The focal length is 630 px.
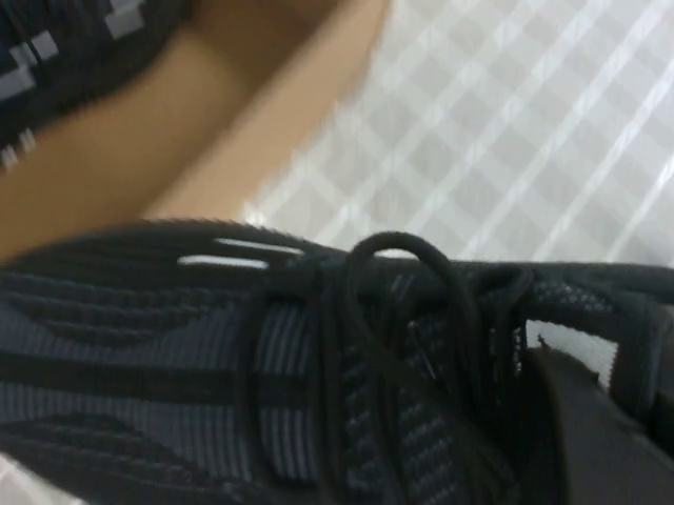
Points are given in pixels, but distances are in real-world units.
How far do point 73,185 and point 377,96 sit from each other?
0.209 meters

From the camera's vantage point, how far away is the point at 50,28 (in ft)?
1.124

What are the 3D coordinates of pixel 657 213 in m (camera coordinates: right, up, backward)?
(0.229, 0.034, -0.452)

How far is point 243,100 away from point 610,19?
0.295 metres

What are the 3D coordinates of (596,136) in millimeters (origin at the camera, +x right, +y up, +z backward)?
(191, 91, -464)

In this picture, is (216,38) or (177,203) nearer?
(177,203)

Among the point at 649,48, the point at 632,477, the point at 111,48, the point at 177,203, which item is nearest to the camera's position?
the point at 632,477

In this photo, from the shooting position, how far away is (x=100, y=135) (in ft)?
1.325

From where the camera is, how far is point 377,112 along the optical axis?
0.441 meters

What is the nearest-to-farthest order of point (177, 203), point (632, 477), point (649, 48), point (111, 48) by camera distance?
point (632, 477), point (177, 203), point (111, 48), point (649, 48)

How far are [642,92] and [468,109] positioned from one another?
141mm

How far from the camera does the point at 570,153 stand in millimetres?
456

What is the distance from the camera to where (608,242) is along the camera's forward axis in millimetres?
439

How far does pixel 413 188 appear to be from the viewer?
1.405 ft

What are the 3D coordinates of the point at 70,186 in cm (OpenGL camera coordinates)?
(-16.0, 4.5, -39.0)

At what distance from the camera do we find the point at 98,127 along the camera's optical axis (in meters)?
0.405

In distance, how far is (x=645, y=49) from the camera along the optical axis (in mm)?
495

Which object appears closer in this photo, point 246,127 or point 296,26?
point 246,127

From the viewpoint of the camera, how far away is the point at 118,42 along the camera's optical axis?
380mm

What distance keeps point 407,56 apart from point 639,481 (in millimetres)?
427

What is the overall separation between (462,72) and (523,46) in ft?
0.182

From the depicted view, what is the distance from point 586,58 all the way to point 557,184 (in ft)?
0.365
